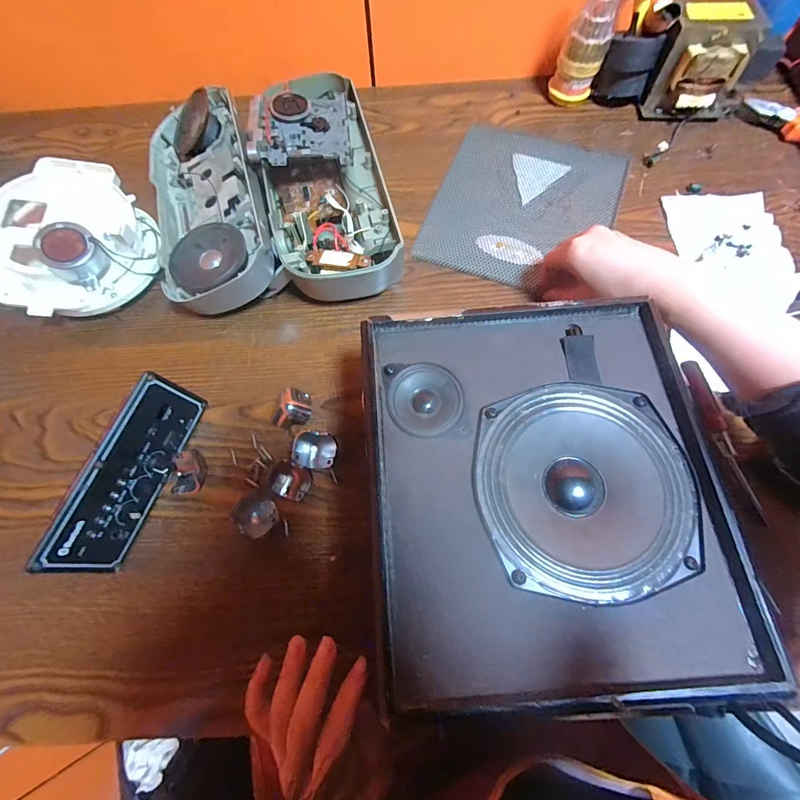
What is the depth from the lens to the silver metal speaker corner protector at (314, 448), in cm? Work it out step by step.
Edge pixels: (291, 450), (337, 450)
Real size parallel to the image plane ~ 4.0 cm
Size in pixels = 337 - 291 = 46 px
Focal length ~ 370 px
Distance from the camera = focal length * real size / size in pixels = 370 * 4.0 / 46 = 32.2 cm
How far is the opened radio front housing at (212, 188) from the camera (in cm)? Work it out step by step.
Edge pixels: (180, 105), (228, 313)
Real size parallel to the image plane ~ 22.7 cm
Size in pixels = sqrt((228 - 180)**2 + (313 - 105)**2) = 213 px
Distance from the camera = focal length * real size / size in pixels = 370 * 22.7 / 213 = 39.4 cm
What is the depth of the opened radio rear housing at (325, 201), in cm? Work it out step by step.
Edge pixels: (292, 80), (354, 300)
Real size parallel to the image plane ~ 24.3 cm
Size in pixels = sqrt((354 - 292)**2 + (300 - 80)**2) = 229 px
Distance from the camera = focal length * real size / size in pixels = 370 * 24.3 / 229 = 39.3 cm
